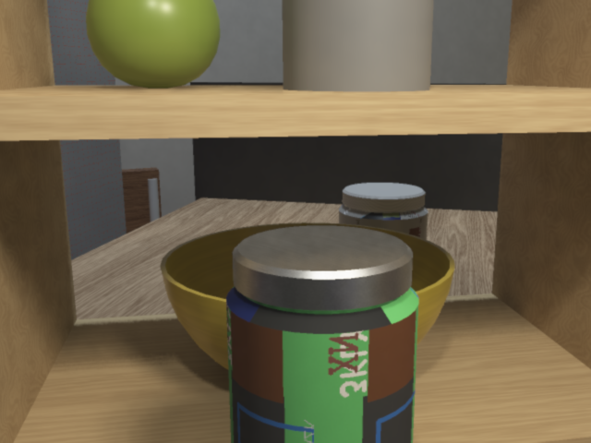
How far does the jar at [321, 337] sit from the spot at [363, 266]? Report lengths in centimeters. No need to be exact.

3 cm

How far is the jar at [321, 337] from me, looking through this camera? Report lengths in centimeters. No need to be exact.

21 cm

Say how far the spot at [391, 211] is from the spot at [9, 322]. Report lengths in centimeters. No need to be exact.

33 cm

